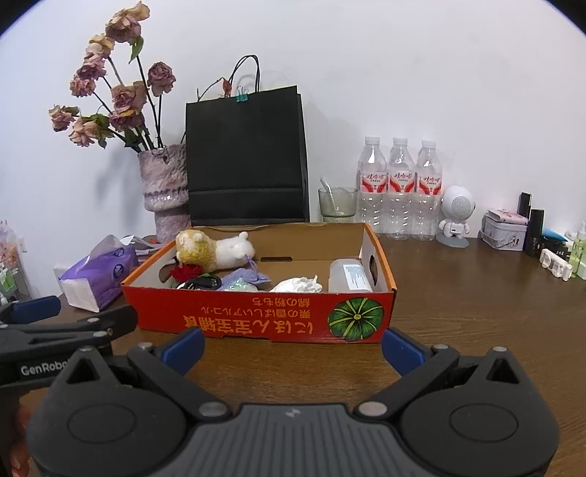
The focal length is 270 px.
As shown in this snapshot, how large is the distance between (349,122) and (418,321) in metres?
0.44

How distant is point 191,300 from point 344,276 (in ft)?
0.56

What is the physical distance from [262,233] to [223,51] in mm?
469

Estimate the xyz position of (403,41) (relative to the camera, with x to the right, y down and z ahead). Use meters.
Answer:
(0.245, -0.497, 0.419)

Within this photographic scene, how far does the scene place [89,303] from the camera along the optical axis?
351 millimetres

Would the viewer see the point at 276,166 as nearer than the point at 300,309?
No

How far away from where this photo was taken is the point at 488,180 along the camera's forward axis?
1.703ft

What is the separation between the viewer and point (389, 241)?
1.875 ft

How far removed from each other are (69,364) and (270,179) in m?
0.49

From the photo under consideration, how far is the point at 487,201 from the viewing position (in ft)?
1.77

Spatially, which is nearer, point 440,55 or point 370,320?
point 370,320

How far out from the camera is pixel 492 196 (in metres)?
0.53

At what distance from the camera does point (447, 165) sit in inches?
20.85

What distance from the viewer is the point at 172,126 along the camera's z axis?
59.5 centimetres

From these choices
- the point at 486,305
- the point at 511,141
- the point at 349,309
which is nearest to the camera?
the point at 349,309

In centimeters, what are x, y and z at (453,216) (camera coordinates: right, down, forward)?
(35.0, -10.5, 51.9)

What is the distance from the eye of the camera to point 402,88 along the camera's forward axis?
0.47 metres

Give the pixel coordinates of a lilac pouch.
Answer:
(243, 277)
